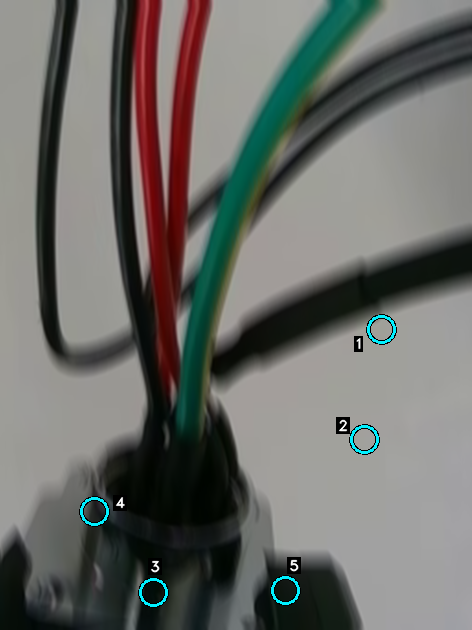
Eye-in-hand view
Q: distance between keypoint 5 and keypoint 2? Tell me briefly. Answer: Keypoint 2 lies at a distance from keypoint 5 of about 14.3 centimeters.
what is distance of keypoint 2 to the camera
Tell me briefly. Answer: The estimated depth of keypoint 2 from the camera is 23.7 centimeters.
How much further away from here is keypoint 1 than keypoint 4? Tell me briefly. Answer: Keypoint 1 sits deeper in the scene than keypoint 4, by 12.3 centimeters.
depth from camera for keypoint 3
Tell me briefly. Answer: Along the camera's viewing axis, keypoint 3 is 10.0 centimeters out.
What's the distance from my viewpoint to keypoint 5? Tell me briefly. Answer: Keypoint 5 lies at roughly 9.8 centimeters from the camera.
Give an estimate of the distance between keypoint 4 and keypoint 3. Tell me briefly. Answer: The actual distance between keypoint 4 and keypoint 3 is close to 1.5 centimeters.
